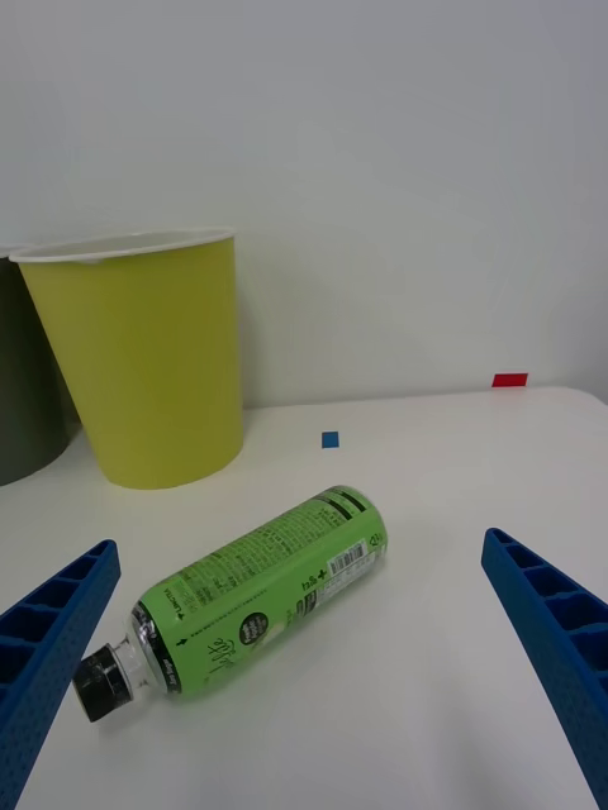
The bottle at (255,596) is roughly 2.5 inches across.
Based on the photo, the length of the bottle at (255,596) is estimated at 8.2 inches.
